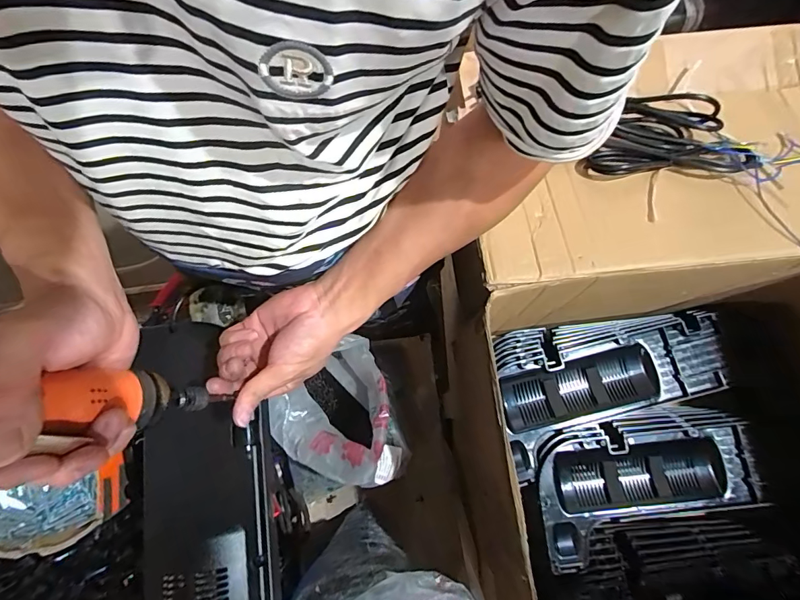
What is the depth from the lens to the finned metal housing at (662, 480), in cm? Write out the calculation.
Edges: (541, 510), (749, 445)
Physical span across the line of sight: about 32.7 cm
Span in the image = sqrt((749 - 541)^2 + (510 - 445)^2) = 218 px
Focal length: about 430 px
Distance from the camera = focal length * physical span / span in the image = 430 * 32.7 / 218 = 64.5 cm
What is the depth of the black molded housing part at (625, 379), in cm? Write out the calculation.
Edges: (500, 385), (719, 344)
Physical span across the line of sight: about 35.6 cm
Span in the image = sqrt((719 - 500)^2 + (385 - 344)^2) = 223 px
Distance from the camera = focal length * physical span / span in the image = 430 * 35.6 / 223 = 68.6 cm
